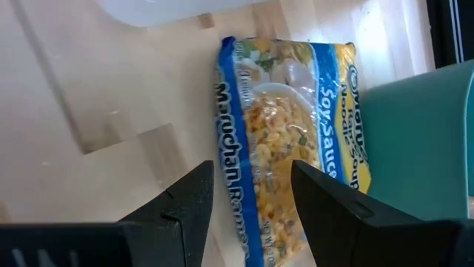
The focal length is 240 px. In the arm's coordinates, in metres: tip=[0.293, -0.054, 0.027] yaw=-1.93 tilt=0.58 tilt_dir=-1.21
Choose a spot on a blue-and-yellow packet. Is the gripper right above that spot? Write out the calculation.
Blue-and-yellow packet: pixel (285, 141)
Spot straight below the gripper: (242, 169)
Offset right in the picture ≈ 0.021 m
Offset up in the picture ≈ 0.014 m
Picture right, in the arm's axes = (cos(yaw), sin(yaw)) = (cos(-1.93), sin(-1.93)) = (-0.352, -0.936)
Picture up, in the arm's axes = (-sin(yaw), cos(yaw)) = (0.936, -0.352)
Move = offset right × picture right + offset up × picture up = 0.021 × (-0.352, -0.936) + 0.014 × (0.936, -0.352) = (0.006, -0.025) m
Goal = tip + move = (0.293, -0.054) + (0.006, -0.025) = (0.299, -0.079) m
Length of the move = √(0.006² + (-0.025)²) = 0.026 m
Lined up (within 0.02 m)? 0.026 ≥ 0.02, so no
